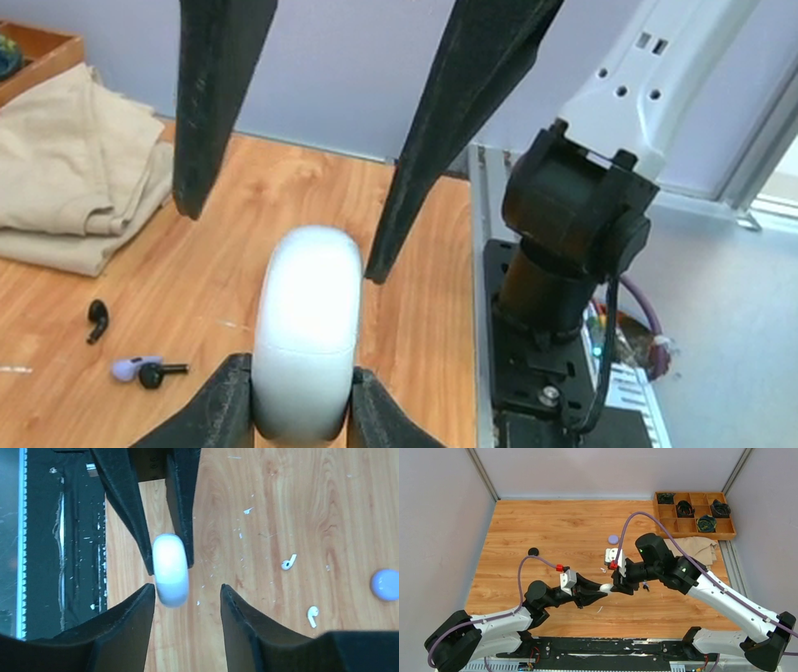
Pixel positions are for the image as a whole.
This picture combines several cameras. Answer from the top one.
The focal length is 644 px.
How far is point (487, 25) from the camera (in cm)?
11.7
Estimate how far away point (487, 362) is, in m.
0.462
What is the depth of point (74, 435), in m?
0.366
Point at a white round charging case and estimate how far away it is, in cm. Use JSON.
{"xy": [304, 327], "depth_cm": 12.1}
